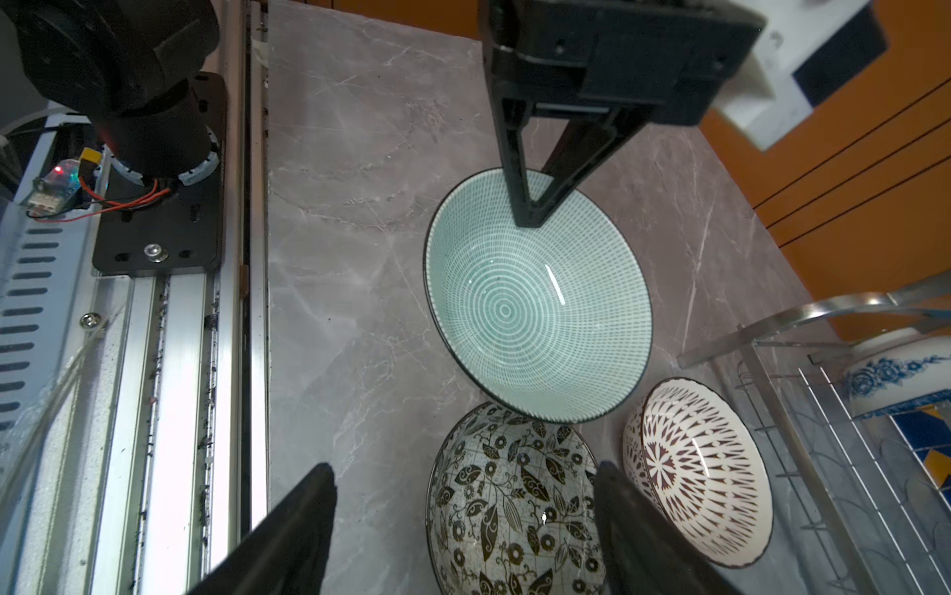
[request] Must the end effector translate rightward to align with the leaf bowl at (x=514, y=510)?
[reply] Yep
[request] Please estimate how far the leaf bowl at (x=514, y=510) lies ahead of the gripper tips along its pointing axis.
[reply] 3.3 in along the approach axis.
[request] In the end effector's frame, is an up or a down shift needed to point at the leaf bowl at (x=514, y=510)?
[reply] Move the gripper down.
